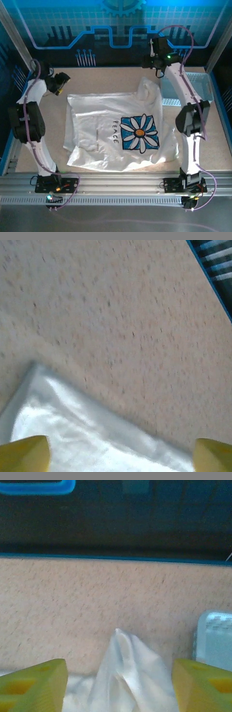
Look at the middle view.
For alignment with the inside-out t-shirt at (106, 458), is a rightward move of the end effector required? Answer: no
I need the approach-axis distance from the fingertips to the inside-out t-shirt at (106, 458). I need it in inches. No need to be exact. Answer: Estimated 4 in.
